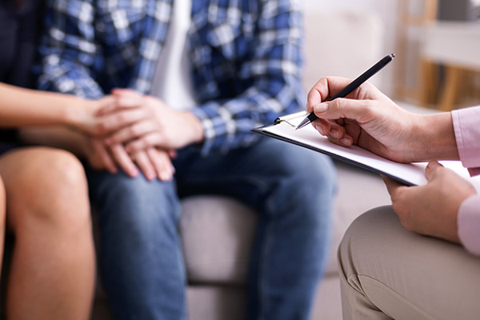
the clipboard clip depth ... 95.2cm
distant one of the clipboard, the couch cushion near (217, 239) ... the couch cushion
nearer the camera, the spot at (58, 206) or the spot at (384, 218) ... the spot at (384, 218)
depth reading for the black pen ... 91.9cm
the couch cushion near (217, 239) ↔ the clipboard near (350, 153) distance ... 53.3cm
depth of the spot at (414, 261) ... 83.9cm
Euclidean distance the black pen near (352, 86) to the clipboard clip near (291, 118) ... 8.7cm
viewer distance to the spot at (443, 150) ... 93.5cm
